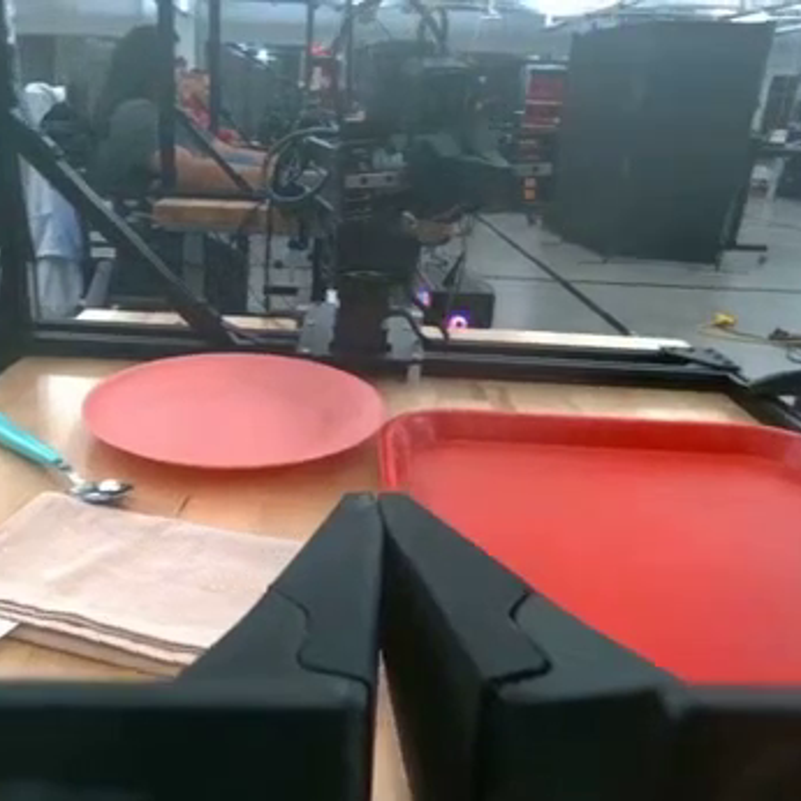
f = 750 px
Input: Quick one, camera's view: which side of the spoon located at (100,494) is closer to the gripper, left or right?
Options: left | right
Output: right
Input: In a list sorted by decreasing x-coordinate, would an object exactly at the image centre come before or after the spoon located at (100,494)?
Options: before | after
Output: before
